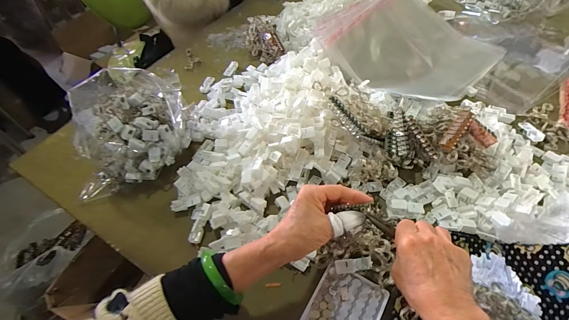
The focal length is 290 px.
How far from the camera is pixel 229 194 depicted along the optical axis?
0.498 metres

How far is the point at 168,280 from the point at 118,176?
0.313 metres

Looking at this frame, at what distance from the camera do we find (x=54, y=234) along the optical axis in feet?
3.745

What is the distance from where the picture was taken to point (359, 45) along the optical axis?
0.739 metres

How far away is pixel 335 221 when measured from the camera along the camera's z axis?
339 millimetres

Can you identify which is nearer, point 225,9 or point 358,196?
point 358,196

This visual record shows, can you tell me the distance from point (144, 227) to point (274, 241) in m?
0.304

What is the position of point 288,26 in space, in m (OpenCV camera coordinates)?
(0.011, -0.391, 0.839)

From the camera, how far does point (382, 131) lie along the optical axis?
57.0 centimetres

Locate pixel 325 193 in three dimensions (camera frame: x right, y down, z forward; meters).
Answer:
(0.050, 0.041, 0.350)

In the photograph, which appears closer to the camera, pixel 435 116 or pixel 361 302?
pixel 361 302

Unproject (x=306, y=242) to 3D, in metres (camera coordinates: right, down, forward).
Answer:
(0.026, 0.096, 0.333)

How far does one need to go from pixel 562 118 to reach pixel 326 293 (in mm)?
619

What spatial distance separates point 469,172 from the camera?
20.71 inches

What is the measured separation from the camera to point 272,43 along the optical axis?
77.3 cm

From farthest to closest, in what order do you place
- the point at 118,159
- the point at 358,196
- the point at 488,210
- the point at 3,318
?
the point at 3,318 → the point at 118,159 → the point at 488,210 → the point at 358,196

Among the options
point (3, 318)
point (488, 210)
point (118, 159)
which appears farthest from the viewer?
point (3, 318)

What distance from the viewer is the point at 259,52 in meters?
0.803

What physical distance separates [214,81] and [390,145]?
47.7 centimetres

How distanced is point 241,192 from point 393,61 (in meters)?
0.527

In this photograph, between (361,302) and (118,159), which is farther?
(118,159)

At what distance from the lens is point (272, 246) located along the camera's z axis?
334 mm

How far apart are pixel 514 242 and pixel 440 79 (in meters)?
0.444
